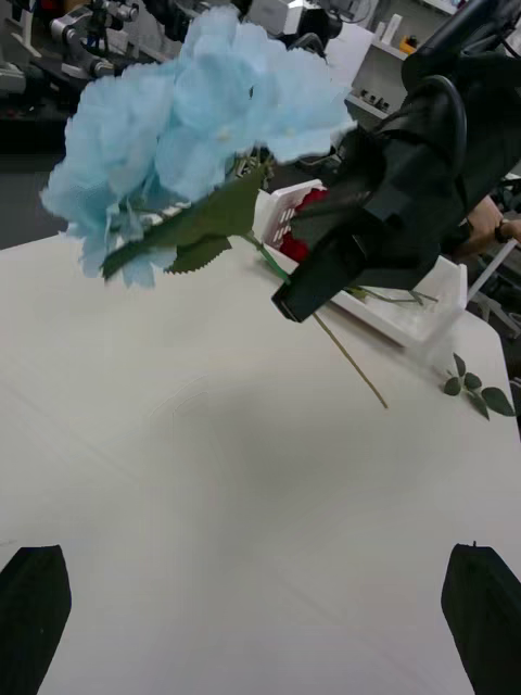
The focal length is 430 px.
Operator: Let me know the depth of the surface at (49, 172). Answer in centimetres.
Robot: 243.6cm
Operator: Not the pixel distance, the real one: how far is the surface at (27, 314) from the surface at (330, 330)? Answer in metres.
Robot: 0.426m
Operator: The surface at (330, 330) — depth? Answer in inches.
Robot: 26.7in
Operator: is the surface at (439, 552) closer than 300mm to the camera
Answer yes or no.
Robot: no
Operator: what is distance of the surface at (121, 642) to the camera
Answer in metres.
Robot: 0.265m
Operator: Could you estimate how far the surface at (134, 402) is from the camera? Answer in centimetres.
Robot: 41.5cm
